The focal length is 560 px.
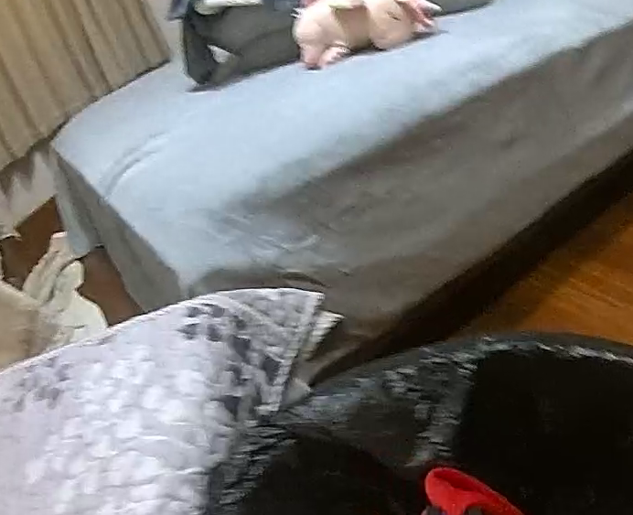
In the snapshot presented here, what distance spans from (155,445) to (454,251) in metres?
0.67

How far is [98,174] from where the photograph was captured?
51.26 inches

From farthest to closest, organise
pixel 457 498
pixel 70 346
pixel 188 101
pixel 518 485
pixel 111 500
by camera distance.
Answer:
1. pixel 188 101
2. pixel 70 346
3. pixel 111 500
4. pixel 518 485
5. pixel 457 498

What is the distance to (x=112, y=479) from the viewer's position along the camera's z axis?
36.9 centimetres

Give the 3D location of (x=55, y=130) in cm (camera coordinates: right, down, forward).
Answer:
(-125.8, -65.4, 243.3)

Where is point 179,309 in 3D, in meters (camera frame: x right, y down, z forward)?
(-0.124, 0.042, 0.497)

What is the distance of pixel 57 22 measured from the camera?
223.8 cm

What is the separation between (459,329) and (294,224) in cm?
44.0

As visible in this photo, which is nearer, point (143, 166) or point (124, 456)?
point (124, 456)

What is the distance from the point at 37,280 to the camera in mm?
2044

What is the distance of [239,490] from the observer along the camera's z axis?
277mm

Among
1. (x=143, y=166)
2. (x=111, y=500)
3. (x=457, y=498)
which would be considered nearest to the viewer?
(x=457, y=498)

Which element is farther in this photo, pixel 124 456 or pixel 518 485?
pixel 124 456

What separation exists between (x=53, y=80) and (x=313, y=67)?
1709 millimetres

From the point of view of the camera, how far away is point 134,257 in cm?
114.8

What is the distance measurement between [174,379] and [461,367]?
0.23 m

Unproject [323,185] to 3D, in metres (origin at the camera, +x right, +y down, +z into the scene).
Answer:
(0.007, -0.102, 0.789)

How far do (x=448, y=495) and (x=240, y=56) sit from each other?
154.2 centimetres

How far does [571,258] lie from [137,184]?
88.3 cm

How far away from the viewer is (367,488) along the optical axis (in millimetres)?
301

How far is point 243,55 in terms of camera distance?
149.8 cm

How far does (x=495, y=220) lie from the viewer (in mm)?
963

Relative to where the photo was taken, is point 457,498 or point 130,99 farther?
point 130,99
